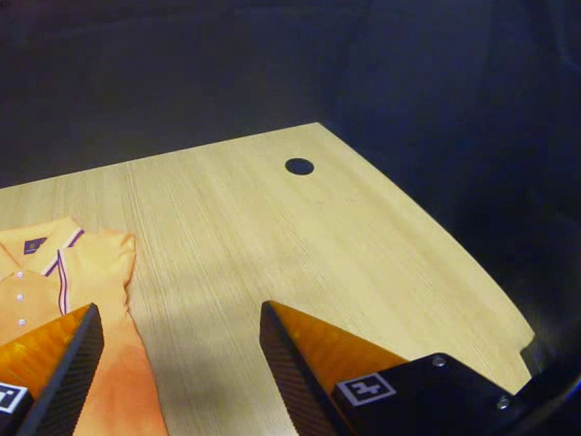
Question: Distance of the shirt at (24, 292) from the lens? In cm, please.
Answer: 31.8 centimeters

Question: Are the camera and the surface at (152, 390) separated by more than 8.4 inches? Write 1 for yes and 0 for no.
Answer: 1

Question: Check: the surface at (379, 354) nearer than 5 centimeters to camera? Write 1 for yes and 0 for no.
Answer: 0

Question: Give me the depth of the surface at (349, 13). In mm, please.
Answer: 518 millimeters

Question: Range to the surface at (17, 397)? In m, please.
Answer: 0.054 meters

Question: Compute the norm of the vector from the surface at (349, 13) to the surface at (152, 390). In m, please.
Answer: 0.712 meters

